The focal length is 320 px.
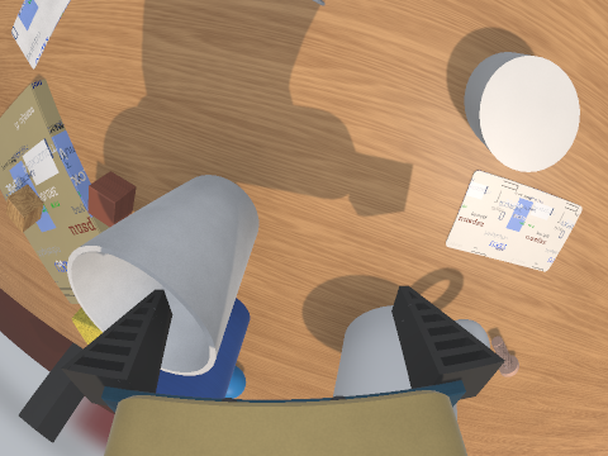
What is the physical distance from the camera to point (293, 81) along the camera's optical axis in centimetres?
16.1

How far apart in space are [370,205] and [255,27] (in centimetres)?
12.1

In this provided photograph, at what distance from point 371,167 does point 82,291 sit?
176 mm

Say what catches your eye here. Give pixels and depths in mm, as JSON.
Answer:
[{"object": "bolt", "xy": [509, 362], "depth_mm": 222}, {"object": "block", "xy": [110, 199], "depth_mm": 200}, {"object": "book", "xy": [50, 174], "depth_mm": 216}, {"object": "card", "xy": [512, 222], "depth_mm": 173}, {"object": "cup", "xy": [179, 255], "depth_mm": 129}, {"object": "cap", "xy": [522, 110], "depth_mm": 116}]

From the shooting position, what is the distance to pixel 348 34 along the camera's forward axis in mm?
141

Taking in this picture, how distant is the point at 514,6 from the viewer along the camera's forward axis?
0.111 m

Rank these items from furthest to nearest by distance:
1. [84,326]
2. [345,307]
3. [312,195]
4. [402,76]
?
[84,326], [345,307], [312,195], [402,76]

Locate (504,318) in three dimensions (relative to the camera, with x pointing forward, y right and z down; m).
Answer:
(0.215, 0.158, 0.070)

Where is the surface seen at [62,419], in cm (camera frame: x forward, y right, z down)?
(140.8, -152.4, 124.2)

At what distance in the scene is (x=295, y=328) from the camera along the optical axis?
0.268 m

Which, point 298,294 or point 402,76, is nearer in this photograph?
point 402,76

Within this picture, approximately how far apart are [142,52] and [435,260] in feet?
0.755

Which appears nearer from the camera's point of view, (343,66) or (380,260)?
(343,66)

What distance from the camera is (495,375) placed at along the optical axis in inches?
9.97

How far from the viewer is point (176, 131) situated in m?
0.190

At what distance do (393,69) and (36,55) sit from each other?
0.885 ft

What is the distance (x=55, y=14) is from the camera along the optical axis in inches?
5.99

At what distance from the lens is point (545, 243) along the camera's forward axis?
0.174 metres
